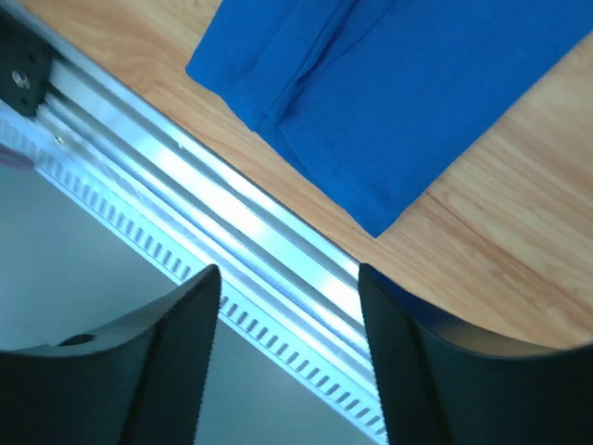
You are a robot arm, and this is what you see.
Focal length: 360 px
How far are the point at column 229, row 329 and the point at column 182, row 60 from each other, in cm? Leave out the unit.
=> 22.4
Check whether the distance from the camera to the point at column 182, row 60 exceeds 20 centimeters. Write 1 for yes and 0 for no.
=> 1
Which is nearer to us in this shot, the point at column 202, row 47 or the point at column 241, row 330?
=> point at column 202, row 47
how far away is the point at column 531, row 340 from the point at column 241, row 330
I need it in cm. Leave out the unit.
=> 22.0
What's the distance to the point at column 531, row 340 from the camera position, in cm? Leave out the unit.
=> 23.3
